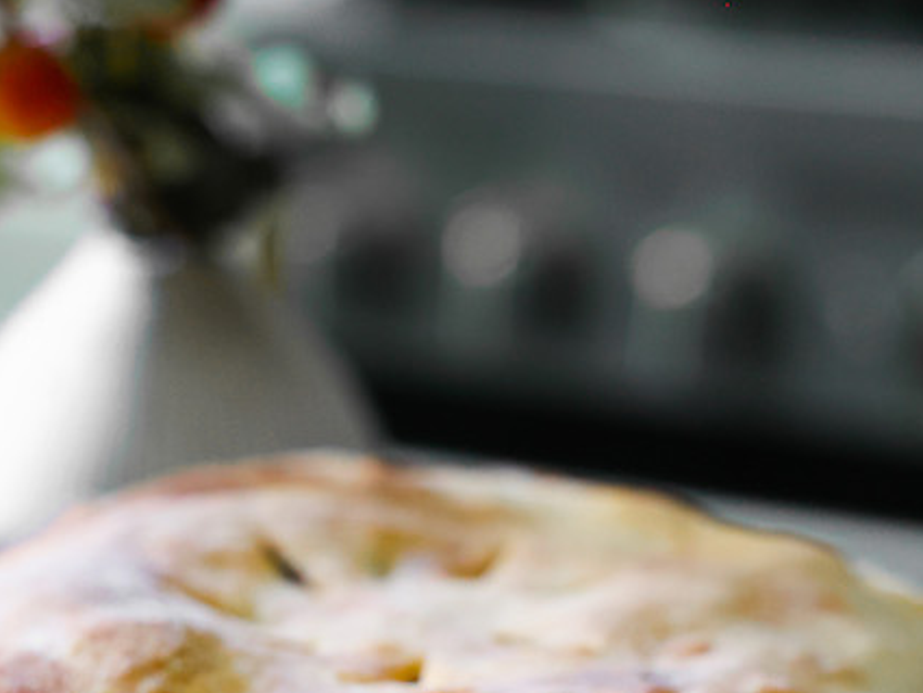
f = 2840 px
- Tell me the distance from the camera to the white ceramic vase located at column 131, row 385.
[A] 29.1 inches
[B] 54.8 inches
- A
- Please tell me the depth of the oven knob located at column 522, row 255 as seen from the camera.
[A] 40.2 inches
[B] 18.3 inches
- A
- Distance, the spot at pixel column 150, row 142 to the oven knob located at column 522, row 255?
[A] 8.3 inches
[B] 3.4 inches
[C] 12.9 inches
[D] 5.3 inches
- C
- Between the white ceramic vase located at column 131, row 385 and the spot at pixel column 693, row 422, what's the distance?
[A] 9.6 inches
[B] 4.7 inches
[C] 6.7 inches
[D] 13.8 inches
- D
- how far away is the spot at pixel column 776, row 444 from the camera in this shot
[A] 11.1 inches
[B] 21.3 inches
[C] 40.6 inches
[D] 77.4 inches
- C
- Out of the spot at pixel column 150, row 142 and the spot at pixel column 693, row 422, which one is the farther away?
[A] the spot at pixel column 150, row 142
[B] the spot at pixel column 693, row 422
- B
